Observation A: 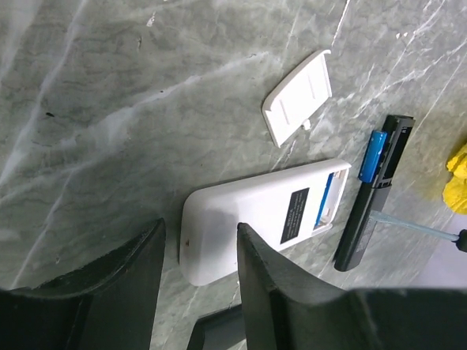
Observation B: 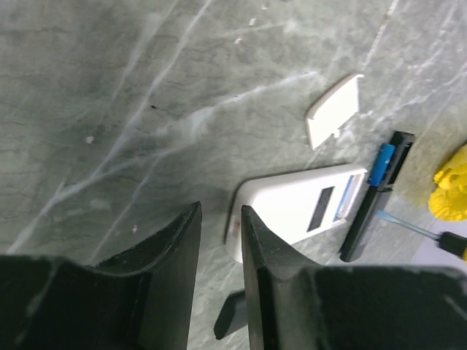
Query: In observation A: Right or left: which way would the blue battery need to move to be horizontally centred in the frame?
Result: left
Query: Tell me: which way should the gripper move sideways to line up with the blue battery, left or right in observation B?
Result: right
